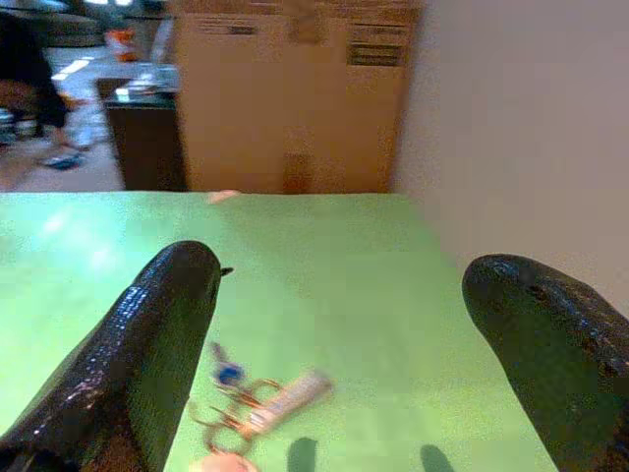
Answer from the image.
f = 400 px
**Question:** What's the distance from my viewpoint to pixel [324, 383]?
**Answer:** 301 mm

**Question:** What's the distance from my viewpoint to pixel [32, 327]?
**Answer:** 336 mm

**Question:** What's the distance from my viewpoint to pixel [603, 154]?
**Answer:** 254 mm

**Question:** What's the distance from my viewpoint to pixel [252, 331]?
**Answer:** 345 mm

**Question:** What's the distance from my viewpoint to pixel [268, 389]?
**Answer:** 292 mm

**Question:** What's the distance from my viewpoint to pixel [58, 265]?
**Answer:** 416 mm

